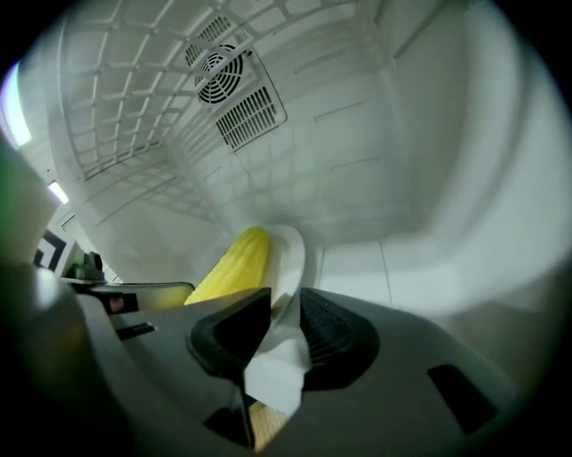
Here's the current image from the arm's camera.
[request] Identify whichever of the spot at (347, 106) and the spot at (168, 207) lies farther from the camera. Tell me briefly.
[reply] I think the spot at (168, 207).
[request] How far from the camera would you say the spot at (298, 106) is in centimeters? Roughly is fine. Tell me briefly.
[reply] 12 cm from the camera.
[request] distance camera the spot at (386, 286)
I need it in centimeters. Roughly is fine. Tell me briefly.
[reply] Somewhere near 9 cm.
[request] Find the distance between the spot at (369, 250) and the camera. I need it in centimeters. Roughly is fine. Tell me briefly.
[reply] About 13 cm from the camera.
